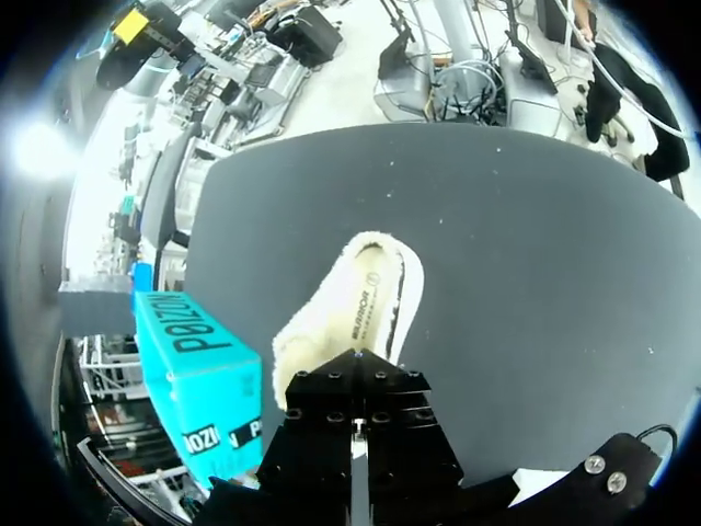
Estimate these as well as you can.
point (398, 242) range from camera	20.2 centimeters
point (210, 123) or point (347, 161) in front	point (347, 161)
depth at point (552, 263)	16.1 centimeters
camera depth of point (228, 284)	38.8 centimeters
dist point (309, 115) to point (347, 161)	151.1 centimeters
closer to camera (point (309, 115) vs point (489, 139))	point (489, 139)
